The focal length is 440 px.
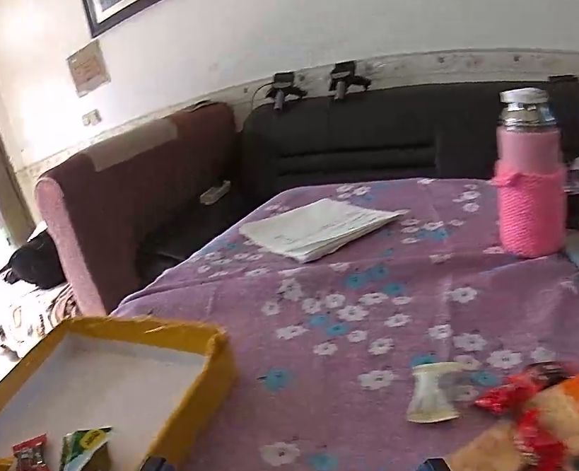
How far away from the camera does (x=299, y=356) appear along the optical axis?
1.196ft

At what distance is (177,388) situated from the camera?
35.0 centimetres

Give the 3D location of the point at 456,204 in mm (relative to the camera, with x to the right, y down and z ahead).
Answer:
(239, -55, 604)

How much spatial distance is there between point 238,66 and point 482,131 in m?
1.103

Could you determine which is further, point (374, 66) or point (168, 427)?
point (374, 66)

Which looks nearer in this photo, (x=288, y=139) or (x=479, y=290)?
(x=479, y=290)

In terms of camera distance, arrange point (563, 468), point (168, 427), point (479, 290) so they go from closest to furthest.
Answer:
1. point (563, 468)
2. point (168, 427)
3. point (479, 290)

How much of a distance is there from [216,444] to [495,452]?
195 mm

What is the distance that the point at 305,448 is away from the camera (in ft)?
0.875

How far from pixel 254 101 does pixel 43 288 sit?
4.158 feet

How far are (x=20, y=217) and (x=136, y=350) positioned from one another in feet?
10.444

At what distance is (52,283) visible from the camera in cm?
176.6

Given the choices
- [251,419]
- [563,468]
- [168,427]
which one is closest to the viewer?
[563,468]

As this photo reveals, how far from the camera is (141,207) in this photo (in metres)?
1.509

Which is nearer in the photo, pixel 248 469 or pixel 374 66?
pixel 248 469

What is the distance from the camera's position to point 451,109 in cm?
139.1

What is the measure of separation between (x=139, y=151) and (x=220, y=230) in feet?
1.373

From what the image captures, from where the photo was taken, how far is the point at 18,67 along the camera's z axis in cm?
249.5

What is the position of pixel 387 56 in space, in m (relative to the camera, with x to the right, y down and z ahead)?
(0.375, -0.734, 1.609)

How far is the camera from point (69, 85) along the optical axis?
93.56 inches

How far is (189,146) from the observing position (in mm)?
1713

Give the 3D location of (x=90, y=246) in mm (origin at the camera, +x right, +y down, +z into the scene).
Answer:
(-655, 8, 1342)

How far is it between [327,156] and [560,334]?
1.341 m
